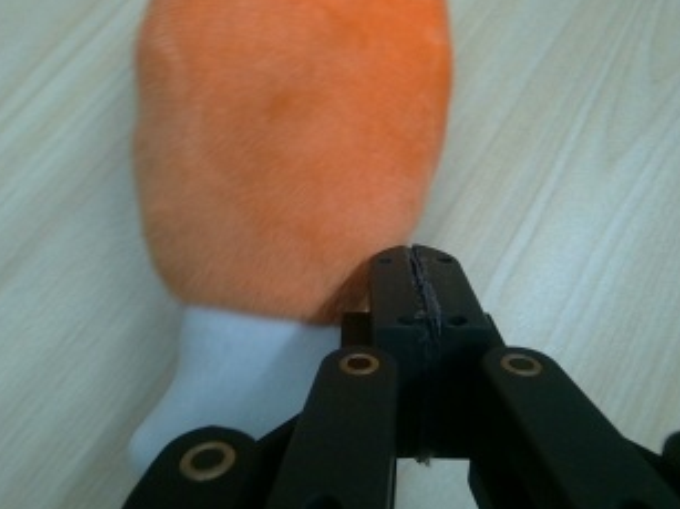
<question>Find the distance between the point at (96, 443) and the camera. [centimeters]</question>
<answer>12.1</answer>
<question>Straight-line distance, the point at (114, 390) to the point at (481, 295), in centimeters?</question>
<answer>10.3</answer>
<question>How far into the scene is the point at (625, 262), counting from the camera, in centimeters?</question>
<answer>14.8</answer>
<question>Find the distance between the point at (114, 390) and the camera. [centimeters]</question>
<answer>12.5</answer>
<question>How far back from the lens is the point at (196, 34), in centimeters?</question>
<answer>10.1</answer>
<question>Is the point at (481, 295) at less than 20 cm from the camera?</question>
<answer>Yes.</answer>
